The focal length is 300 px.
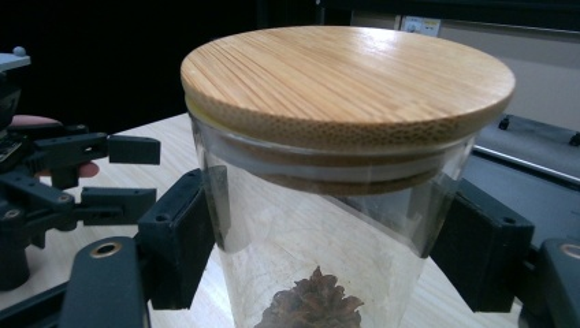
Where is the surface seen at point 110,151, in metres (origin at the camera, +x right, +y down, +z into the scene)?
(-0.146, -0.012, 0.240)

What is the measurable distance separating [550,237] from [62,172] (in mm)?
413

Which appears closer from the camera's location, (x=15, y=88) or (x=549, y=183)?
(x=15, y=88)

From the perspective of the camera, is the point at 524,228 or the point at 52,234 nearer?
the point at 524,228

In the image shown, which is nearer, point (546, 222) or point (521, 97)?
point (546, 222)

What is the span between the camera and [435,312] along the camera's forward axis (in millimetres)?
211

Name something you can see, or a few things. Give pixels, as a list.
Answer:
- glass jar [328, 226]

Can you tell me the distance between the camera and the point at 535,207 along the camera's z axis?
0.982 feet

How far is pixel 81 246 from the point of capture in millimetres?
254

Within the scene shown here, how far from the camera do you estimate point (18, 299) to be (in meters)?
0.212

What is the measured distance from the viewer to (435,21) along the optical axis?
140.7 cm

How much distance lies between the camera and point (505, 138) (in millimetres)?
1914

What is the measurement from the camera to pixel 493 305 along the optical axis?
0.071 meters

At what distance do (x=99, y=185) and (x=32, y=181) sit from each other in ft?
0.550

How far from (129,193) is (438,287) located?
0.231m

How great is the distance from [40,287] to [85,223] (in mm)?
101

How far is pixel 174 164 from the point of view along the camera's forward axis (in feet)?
1.202

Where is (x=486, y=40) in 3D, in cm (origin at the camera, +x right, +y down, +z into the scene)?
(86.9, -55.1, 129.6)
